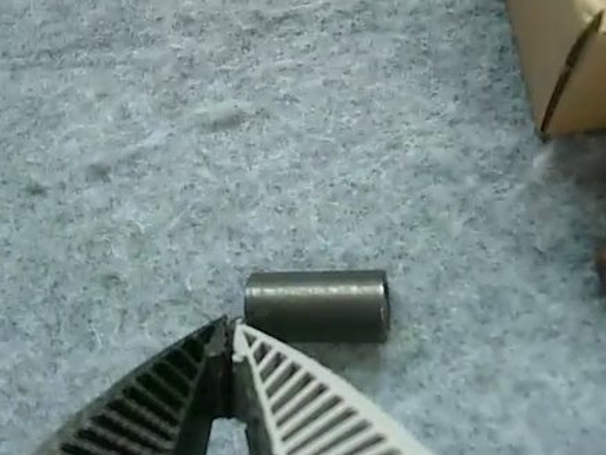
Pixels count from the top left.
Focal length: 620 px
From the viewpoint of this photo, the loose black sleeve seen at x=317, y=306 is 14.7 cm away.
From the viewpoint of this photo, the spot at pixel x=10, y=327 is 18.1 cm away.
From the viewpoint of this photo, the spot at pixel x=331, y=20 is 18.7 cm away.
